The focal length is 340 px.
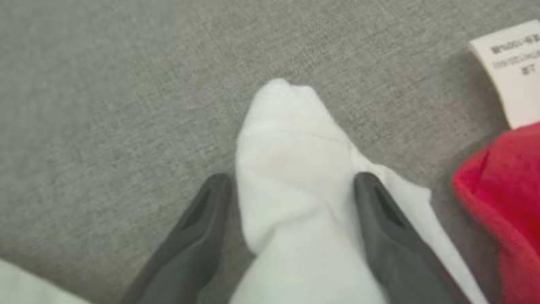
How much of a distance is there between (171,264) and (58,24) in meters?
0.117

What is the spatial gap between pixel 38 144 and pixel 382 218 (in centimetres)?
11.3

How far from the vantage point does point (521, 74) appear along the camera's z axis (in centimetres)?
9.5

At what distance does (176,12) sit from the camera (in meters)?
0.134

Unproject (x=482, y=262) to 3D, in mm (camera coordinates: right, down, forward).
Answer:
(60, 31, 88)

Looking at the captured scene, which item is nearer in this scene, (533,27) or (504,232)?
(504,232)

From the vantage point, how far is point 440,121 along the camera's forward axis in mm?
104

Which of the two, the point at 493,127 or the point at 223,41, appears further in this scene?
the point at 223,41

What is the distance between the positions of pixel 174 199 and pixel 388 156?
6.7 cm

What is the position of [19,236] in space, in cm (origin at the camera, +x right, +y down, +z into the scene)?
(-7.6, 2.6, 10.7)

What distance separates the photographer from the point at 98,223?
0.345 ft

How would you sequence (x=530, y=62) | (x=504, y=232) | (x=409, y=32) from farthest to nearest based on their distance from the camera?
(x=409, y=32), (x=530, y=62), (x=504, y=232)

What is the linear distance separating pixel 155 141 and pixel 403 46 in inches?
3.59

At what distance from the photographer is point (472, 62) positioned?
0.111 metres

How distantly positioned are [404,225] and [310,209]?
0.024 m

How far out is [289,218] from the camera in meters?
0.089

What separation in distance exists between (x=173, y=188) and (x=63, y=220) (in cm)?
3.4

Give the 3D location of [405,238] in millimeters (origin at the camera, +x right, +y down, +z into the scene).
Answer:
(32, 20, 75)

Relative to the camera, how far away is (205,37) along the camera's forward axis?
127 millimetres

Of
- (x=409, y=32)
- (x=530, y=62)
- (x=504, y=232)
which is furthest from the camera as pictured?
(x=409, y=32)

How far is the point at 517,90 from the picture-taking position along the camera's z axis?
94 mm

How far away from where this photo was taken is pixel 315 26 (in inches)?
4.86

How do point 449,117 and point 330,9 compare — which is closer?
point 449,117
